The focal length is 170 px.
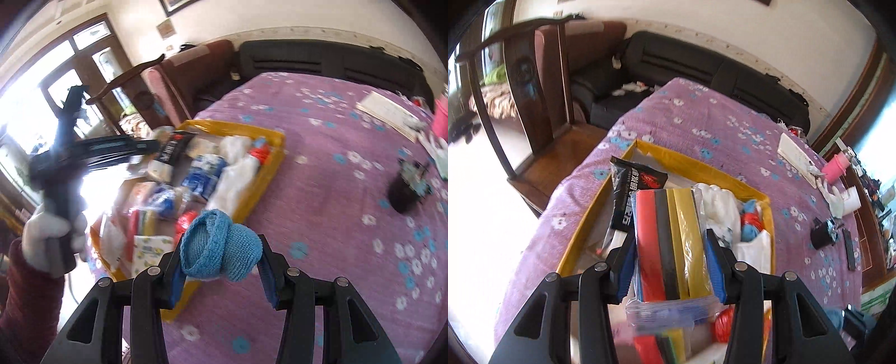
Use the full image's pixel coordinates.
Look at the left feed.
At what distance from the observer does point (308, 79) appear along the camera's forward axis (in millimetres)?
456

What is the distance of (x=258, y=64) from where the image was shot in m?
1.20

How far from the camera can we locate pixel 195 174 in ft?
0.85

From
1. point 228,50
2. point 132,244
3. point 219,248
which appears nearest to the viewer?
point 219,248

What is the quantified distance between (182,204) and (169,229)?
4.2cm

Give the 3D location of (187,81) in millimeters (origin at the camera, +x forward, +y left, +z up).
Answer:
(1148, 268, 897)

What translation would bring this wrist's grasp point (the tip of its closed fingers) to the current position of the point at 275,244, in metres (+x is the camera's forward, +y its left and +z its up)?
(0.065, -0.064, -0.026)

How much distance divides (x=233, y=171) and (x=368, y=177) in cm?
21.7

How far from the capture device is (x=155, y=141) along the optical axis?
0.22 meters

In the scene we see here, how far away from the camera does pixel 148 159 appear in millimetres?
295

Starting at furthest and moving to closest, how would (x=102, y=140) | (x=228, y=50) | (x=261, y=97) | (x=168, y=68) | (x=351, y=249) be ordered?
(x=228, y=50) → (x=168, y=68) → (x=261, y=97) → (x=351, y=249) → (x=102, y=140)

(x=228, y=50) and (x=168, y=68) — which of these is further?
(x=228, y=50)

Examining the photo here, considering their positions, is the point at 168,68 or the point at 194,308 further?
the point at 168,68

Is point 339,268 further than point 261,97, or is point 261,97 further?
point 261,97

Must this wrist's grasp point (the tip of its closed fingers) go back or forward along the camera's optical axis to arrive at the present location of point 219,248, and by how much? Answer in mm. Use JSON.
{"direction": "back", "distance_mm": 46}

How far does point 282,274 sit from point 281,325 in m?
0.12

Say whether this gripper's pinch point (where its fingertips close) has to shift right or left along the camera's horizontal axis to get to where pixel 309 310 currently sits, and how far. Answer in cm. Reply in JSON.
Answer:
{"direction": "right", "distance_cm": 3.3}

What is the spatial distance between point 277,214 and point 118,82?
0.84 m

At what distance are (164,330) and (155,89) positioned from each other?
4.859ft

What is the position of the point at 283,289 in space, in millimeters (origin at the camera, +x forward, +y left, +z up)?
(67, -29, -45)

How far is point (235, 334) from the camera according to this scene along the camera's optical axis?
141mm

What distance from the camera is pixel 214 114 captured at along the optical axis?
1.363 feet

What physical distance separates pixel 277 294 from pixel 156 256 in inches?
6.26

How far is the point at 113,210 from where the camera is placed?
255 millimetres

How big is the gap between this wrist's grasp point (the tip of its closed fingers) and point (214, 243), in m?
0.05

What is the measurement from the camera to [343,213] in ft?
0.60

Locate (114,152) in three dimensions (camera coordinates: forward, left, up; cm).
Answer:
(14.8, 11.0, 4.2)
